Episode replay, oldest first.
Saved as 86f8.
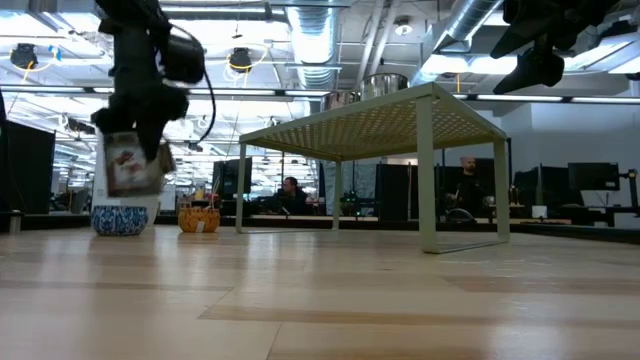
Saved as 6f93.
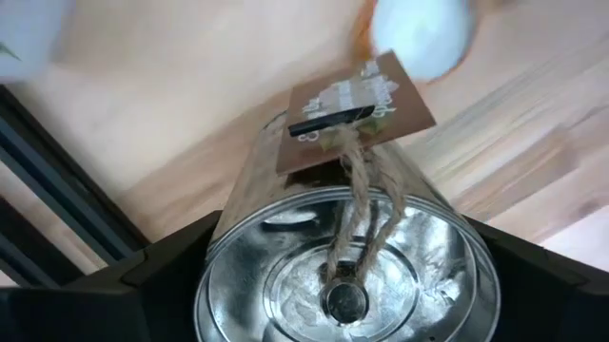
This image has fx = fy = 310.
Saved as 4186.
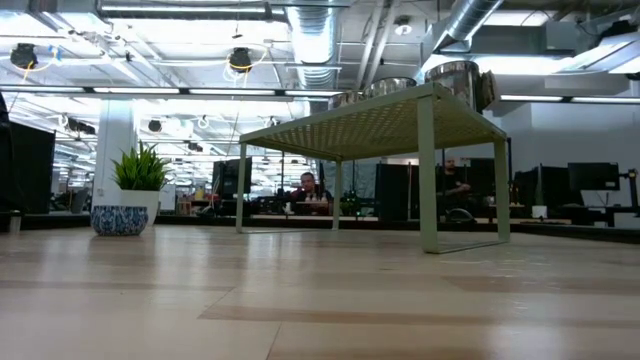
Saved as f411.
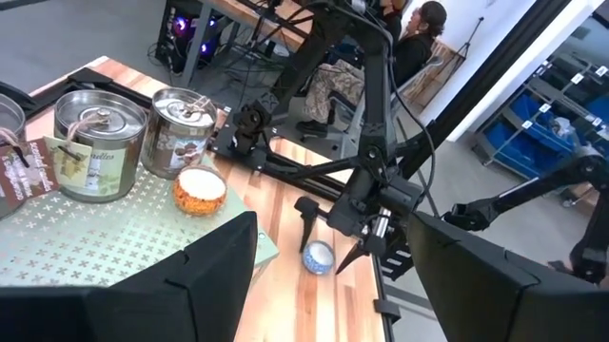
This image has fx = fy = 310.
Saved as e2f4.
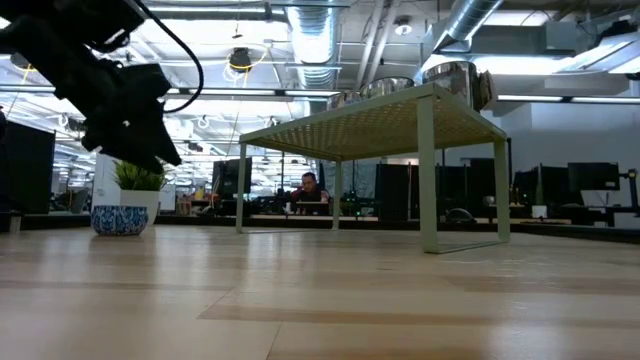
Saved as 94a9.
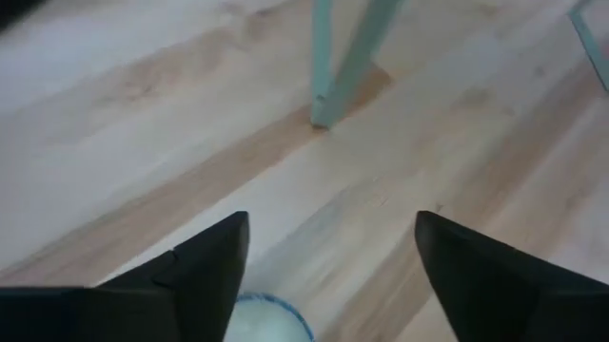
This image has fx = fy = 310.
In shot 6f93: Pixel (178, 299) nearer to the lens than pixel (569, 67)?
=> yes
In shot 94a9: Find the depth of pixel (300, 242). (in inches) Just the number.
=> 8.3
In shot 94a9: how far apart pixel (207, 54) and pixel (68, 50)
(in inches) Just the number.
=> 4.1
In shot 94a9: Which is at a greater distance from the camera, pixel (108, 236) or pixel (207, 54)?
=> pixel (207, 54)
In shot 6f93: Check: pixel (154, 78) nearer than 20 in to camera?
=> yes
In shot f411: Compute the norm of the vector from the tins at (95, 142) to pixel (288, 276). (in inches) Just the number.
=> 15.6
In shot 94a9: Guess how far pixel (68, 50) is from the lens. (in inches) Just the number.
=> 9.3
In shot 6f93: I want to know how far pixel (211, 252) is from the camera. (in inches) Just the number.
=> 3.1
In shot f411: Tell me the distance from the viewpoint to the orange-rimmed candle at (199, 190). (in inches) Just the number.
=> 14.6
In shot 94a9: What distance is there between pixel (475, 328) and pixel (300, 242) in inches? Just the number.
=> 5.7
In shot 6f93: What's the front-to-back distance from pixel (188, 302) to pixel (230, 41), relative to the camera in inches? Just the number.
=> 4.6
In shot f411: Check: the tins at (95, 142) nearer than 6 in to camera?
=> no
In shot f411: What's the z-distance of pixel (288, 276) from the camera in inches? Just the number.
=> 22.4
